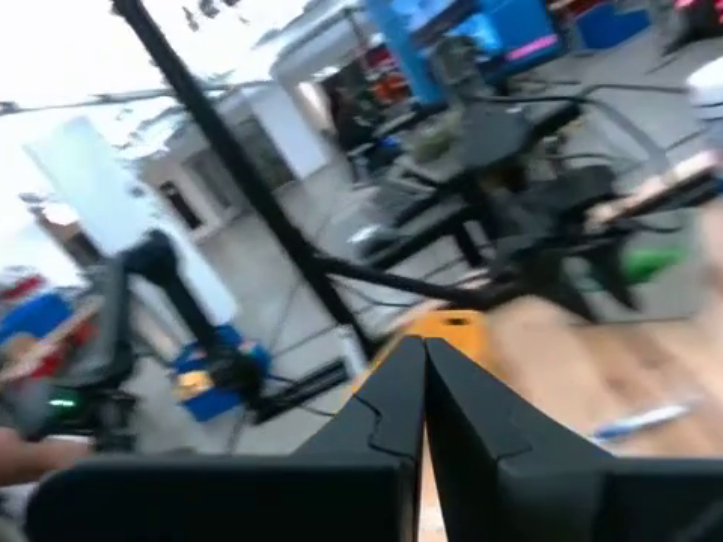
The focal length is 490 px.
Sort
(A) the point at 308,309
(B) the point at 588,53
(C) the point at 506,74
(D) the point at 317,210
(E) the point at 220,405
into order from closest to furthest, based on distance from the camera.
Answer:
1. (C) the point at 506,74
2. (E) the point at 220,405
3. (A) the point at 308,309
4. (D) the point at 317,210
5. (B) the point at 588,53

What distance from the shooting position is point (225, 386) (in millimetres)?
923

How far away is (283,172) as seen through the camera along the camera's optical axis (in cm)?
522.2

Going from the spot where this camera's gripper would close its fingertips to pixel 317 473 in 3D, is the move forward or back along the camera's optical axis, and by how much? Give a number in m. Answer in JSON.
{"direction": "back", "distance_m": 0.074}

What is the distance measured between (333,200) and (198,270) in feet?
4.881

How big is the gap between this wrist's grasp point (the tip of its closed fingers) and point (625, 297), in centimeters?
43.6

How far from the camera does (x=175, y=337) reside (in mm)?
4816

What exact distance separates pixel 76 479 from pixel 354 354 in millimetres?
823

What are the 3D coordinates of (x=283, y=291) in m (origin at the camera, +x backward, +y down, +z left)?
(-4.907, 0.205, 0.773)

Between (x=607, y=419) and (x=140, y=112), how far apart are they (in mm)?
5290

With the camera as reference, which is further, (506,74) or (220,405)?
(220,405)

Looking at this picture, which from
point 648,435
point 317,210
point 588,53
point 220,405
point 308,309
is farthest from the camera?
point 588,53

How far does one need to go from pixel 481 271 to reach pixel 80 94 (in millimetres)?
4531

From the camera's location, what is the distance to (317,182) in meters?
4.869

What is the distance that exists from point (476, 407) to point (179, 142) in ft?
18.427

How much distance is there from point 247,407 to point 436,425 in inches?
36.64

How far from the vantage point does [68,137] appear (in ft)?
13.430

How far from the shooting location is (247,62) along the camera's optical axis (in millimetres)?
4858

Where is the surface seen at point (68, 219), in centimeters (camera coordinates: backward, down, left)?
(-433.9, -45.6, 257.4)

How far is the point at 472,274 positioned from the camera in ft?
3.258

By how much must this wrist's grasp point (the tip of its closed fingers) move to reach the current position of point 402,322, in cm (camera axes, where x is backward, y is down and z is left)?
(-86.0, 8.5, -6.9)

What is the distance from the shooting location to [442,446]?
84mm

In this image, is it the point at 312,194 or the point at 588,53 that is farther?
the point at 588,53

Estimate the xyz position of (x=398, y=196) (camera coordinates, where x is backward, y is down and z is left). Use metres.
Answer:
(-1.492, -0.228, -0.114)

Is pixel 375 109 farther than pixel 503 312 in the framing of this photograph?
Yes

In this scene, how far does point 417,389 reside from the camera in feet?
0.251

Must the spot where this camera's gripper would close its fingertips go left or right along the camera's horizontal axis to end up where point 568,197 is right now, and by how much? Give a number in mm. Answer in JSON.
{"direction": "right", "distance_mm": 185}
